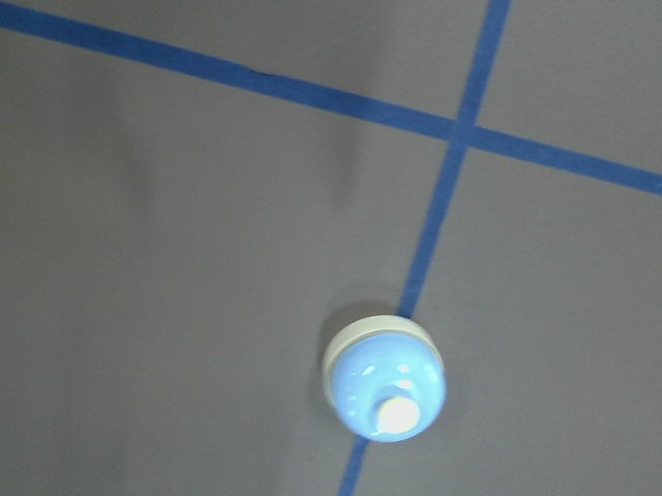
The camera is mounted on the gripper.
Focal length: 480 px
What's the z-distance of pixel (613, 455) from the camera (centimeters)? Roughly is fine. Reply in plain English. Pixel (613, 455) appears at a camera distance of 33 centimeters.
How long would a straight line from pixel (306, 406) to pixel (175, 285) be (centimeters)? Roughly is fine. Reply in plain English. The estimated distance from pixel (175, 285) to pixel (306, 406) is 11 centimeters.
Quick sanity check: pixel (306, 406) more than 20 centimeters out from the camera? yep
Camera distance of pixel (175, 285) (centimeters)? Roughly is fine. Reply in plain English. Pixel (175, 285) lies at roughly 26 centimeters from the camera.
